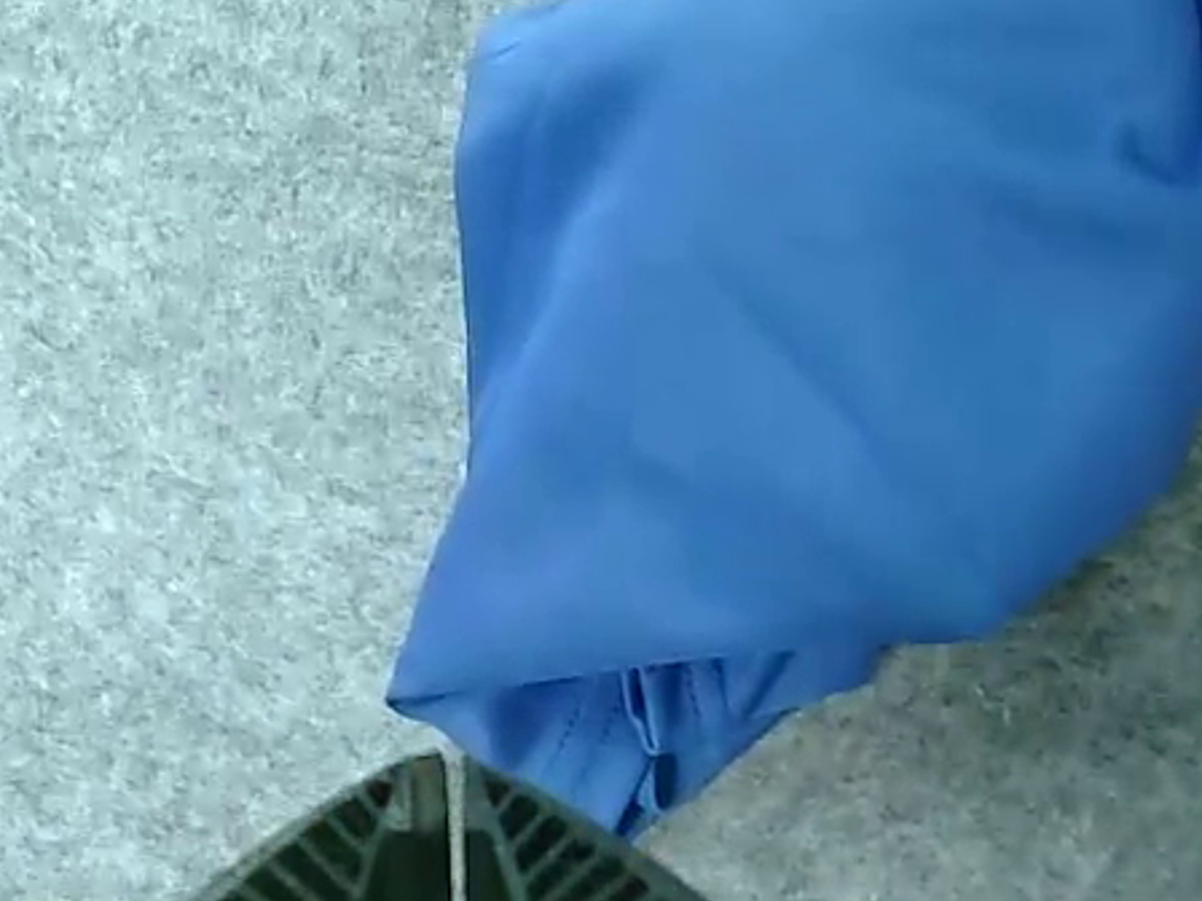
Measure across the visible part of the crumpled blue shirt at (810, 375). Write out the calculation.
True size ≈ 13.2 cm
Endpoints: (468, 332), (1195, 425)
Apparent size = √((1195 − 468)² + (425 − 332)²) = 733 px
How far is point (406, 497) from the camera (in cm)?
27.4
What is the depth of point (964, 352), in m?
0.188
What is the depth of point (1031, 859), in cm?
23.3
